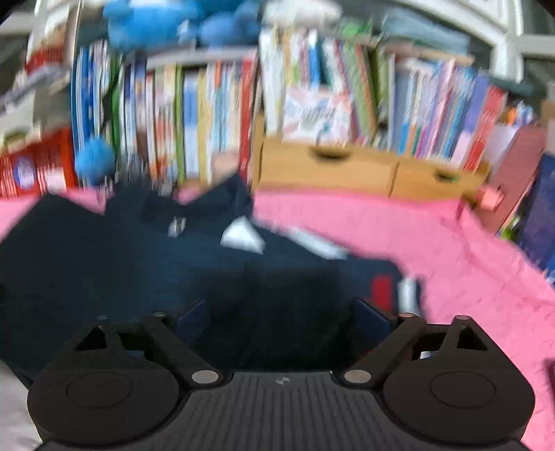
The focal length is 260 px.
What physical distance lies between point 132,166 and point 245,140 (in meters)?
0.214

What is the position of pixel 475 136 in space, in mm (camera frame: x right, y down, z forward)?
(405, -220, 409)

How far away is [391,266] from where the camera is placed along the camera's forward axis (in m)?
0.239

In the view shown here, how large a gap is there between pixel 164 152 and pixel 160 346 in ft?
1.468

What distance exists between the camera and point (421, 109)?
379 mm

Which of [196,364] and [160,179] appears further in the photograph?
[160,179]

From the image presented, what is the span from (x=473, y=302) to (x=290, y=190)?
0.323 meters

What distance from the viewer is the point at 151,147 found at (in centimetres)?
41.6

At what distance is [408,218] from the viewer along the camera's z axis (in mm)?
388

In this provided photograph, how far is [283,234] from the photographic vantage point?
0.841ft

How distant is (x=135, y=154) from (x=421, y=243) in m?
0.502

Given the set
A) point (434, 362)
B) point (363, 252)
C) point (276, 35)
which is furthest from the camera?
point (276, 35)

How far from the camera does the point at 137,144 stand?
40.7 cm

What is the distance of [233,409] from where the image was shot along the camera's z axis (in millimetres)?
45

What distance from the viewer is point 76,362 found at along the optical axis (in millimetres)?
48

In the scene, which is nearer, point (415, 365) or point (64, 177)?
point (415, 365)

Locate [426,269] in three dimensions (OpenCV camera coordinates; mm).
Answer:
(168, 34, 273)

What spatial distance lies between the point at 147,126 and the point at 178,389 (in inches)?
18.71

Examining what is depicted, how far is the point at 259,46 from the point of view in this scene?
1.216 feet

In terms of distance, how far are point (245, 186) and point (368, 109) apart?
11.95 inches

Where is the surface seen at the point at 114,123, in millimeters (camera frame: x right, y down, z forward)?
(-312, -216, 373)

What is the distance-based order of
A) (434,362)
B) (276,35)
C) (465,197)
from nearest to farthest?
(434,362) → (276,35) → (465,197)

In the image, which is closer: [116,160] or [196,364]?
[196,364]
